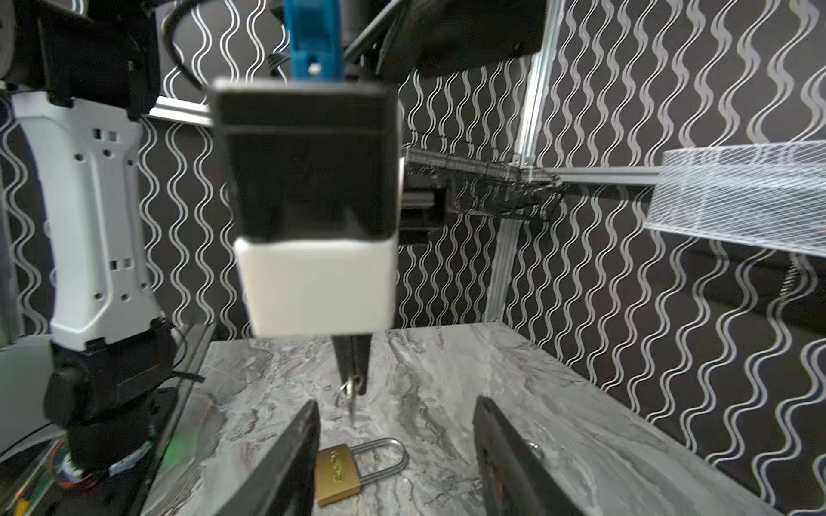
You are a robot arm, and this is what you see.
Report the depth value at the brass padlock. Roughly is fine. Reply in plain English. About 32 cm from the camera.
